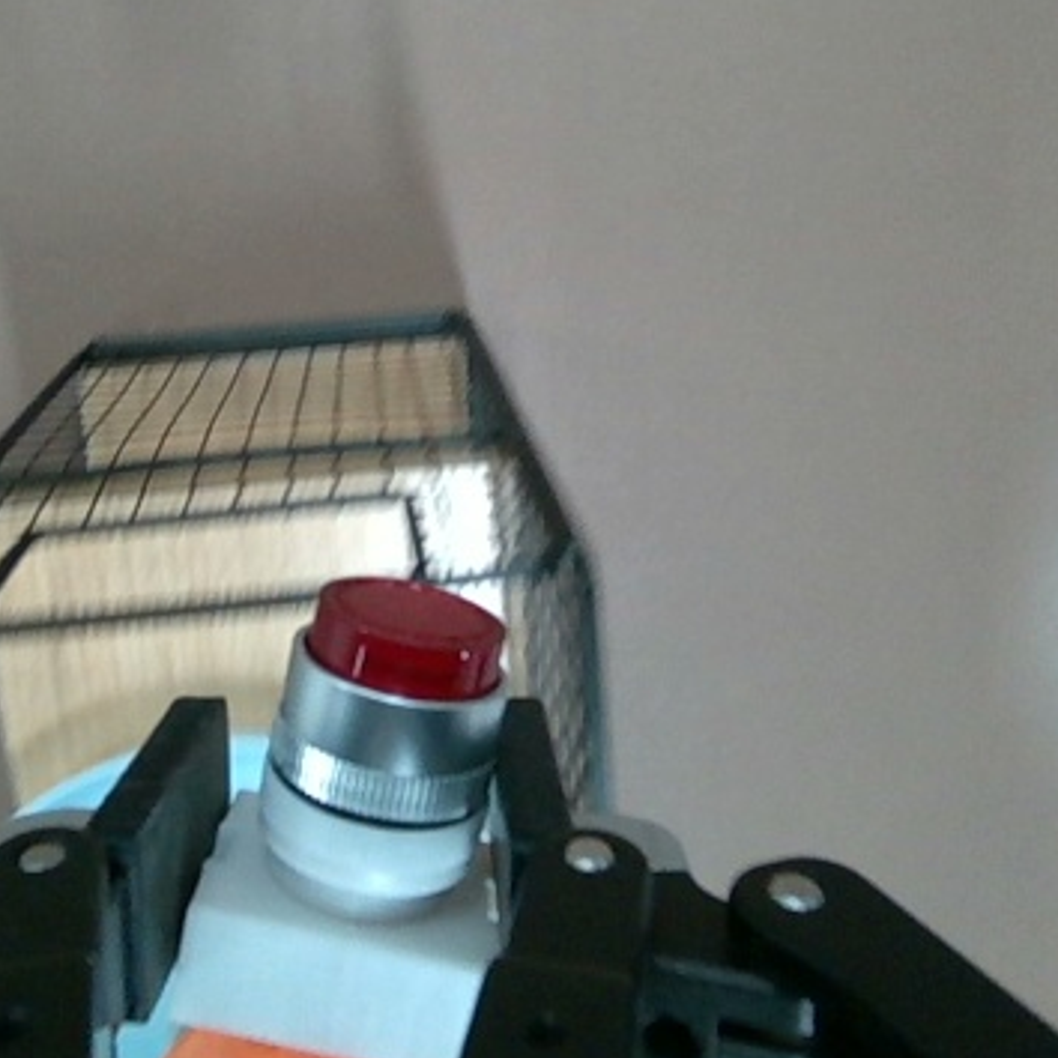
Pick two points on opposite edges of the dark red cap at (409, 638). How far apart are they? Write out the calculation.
Actual size ~ 2.2 cm
Endpoints: (312, 628), (499, 649)
Apparent size = sqrt((499 - 312)**2 + (649 - 628)**2) = 188 px
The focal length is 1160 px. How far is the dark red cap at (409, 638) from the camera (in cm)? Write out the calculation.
Distance = focal length * actual size / apparent size = 1160 * 2.2 / 188 = 13.6 cm
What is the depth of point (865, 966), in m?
0.10
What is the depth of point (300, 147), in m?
0.46
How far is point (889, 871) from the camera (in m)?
0.55
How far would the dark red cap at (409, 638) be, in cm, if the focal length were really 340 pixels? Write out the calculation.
Distance = focal length * actual size / apparent size = 340 * 2.2 / 188 = 4.0 cm
